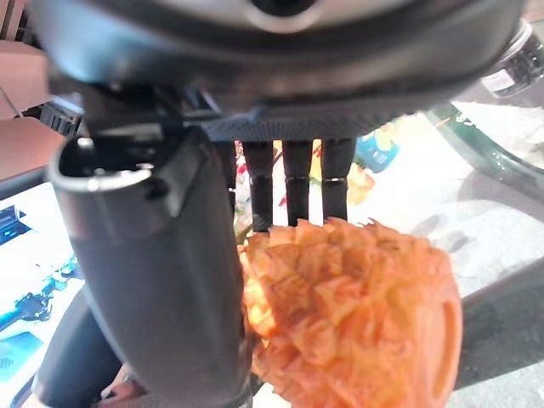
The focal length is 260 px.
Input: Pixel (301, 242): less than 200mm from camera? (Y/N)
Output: Y
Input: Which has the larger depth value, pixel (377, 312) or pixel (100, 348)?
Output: pixel (100, 348)
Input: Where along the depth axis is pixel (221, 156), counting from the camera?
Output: 84mm
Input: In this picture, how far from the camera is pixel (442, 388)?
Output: 85mm
